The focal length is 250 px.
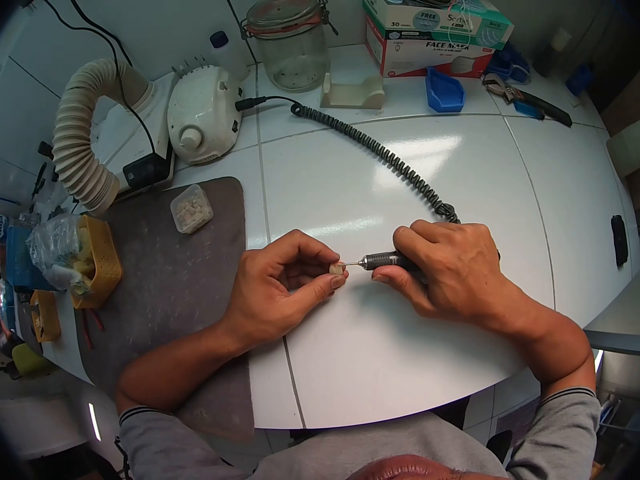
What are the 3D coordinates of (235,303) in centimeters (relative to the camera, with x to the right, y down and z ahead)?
(-8.2, 6.2, 22.6)

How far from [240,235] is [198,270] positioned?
0.258ft

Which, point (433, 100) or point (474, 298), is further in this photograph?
point (433, 100)

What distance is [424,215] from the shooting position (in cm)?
28.3

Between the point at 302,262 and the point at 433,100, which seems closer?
the point at 302,262

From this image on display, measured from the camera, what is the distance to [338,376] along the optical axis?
265mm

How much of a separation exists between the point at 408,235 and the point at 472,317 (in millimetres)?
106

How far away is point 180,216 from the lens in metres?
0.305

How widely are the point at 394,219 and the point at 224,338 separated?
236 millimetres

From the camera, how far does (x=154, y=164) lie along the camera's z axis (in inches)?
10.84

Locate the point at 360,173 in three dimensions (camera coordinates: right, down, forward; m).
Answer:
(0.051, -0.083, 0.300)

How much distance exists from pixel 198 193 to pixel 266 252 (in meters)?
0.169

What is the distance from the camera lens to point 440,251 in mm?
201

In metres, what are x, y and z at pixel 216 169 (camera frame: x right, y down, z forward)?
(-0.151, -0.101, 0.325)

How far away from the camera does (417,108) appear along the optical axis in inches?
12.13

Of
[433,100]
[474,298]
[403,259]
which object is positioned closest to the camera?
[474,298]

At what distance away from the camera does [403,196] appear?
0.950 ft

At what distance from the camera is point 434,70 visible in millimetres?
293

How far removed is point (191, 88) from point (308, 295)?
0.328 metres

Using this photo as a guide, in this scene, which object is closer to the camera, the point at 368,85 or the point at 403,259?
the point at 403,259

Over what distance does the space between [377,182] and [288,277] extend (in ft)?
0.517

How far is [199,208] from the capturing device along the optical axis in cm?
30.7

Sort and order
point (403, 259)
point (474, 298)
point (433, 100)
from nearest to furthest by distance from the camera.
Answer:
point (474, 298)
point (403, 259)
point (433, 100)
